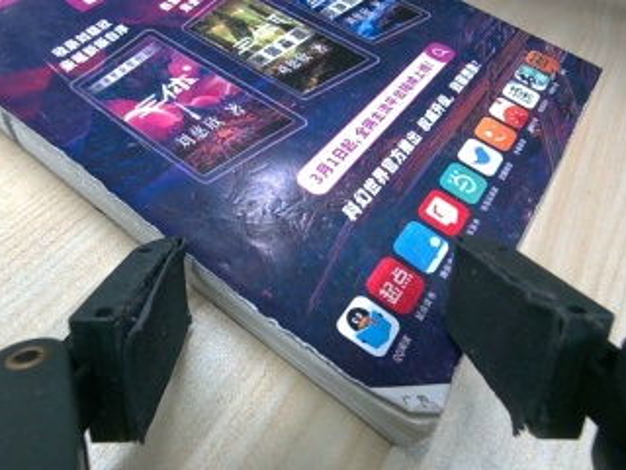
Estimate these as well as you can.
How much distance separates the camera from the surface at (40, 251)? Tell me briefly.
Roughly 10.7 cm.
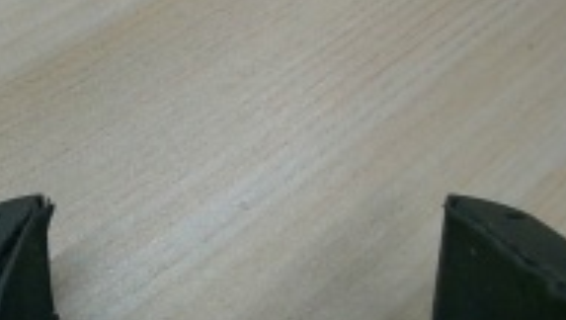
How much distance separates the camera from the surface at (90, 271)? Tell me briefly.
Roughly 10.7 cm.
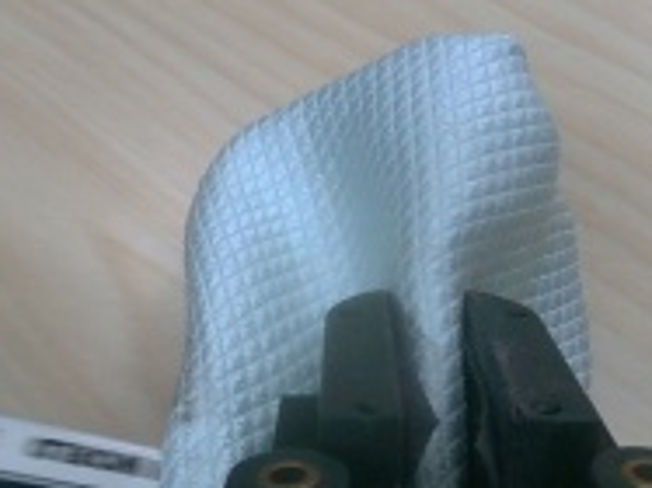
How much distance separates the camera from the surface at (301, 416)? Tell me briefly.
Roughly 8.1 cm.
